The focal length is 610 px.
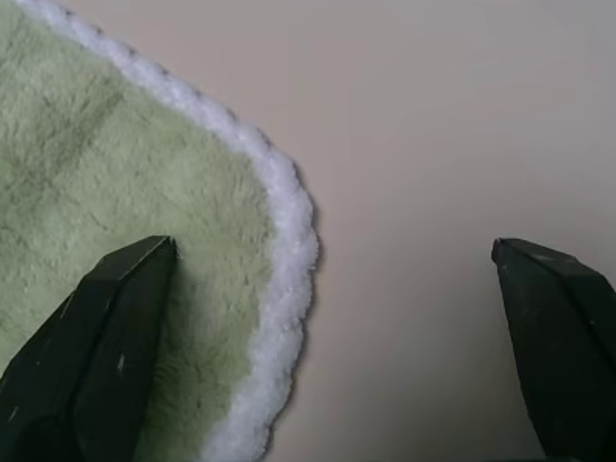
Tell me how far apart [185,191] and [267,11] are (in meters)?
0.045

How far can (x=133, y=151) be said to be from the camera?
0.411ft

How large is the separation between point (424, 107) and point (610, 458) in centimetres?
7.4

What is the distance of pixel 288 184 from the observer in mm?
125

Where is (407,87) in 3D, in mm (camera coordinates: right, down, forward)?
(21, -31, 131)

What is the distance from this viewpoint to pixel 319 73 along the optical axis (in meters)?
0.131

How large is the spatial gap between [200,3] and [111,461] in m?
0.096

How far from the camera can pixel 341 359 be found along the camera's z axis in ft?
0.383

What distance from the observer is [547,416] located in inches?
3.96

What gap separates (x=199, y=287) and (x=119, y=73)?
0.165ft

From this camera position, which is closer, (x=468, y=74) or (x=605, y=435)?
(x=605, y=435)

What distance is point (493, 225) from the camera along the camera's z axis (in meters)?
0.125

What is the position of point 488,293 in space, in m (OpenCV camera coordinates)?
(0.035, 0.012, 0.121)

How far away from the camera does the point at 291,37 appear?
133mm

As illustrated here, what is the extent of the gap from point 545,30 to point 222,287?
0.091m

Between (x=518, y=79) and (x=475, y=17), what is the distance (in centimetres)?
1.7

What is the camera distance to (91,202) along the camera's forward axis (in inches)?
4.80

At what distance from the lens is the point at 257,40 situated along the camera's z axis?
0.132 metres

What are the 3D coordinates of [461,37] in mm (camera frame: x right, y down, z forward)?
(34, -43, 135)

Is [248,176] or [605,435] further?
[248,176]

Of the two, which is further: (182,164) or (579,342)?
(182,164)
